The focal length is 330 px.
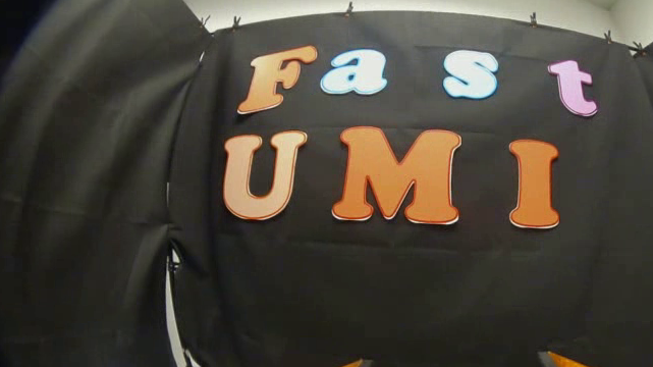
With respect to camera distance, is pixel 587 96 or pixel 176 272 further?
pixel 176 272

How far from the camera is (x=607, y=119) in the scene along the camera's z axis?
3.119 ft

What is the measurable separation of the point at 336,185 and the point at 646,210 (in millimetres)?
1149

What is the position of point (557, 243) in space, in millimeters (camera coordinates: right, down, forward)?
(747, 215, 883)

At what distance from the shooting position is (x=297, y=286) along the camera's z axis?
1.111 m

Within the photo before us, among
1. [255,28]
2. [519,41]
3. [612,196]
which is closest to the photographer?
[612,196]

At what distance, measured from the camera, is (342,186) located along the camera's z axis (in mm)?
1119

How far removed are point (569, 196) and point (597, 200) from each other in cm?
11.8

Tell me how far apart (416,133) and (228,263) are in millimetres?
877

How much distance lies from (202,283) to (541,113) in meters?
1.552

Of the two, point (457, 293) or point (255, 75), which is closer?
point (457, 293)

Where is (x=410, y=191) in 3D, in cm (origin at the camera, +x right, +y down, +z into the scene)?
(26.9, 2.8, 105.8)

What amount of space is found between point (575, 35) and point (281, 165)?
1467 mm

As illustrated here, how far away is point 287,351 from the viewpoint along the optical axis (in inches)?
43.58

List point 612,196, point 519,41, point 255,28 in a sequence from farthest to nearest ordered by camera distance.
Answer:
1. point 255,28
2. point 519,41
3. point 612,196

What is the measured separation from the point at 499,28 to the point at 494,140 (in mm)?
682

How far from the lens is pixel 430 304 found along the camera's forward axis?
96.1cm

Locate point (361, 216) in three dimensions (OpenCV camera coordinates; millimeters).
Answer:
(111, 122, 1075)

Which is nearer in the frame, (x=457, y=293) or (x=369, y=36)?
(x=457, y=293)

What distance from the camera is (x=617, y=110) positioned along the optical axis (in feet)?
3.118

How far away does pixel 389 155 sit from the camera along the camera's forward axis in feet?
3.602

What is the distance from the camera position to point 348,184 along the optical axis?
1.112 metres

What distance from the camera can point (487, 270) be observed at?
93.1cm
